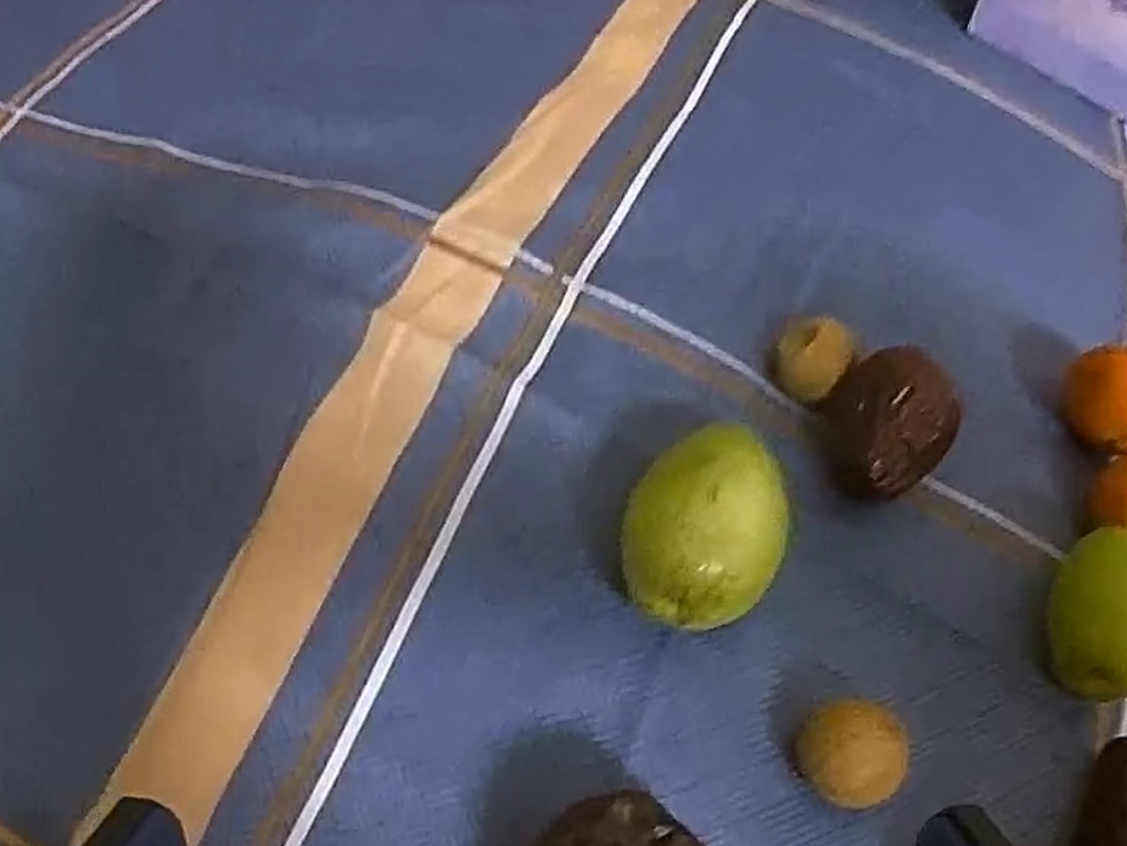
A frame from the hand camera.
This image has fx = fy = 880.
Prompt: Tallying items from right to left across the image, does the green pear get tallied before the green apple?
Response: No

Prompt: If the picture stays fixed, which way must the frame move to put the green apple in the centre, right or left?
Response: Right

Prompt: If the image were flipped so that left becomes right, which side of the dark avocado would the green pear be on, left or right?
Response: Right

Prompt: Which of the dark avocado or the green apple would a wiper moving downward from the image's top border reach sooner?
Response: The green apple

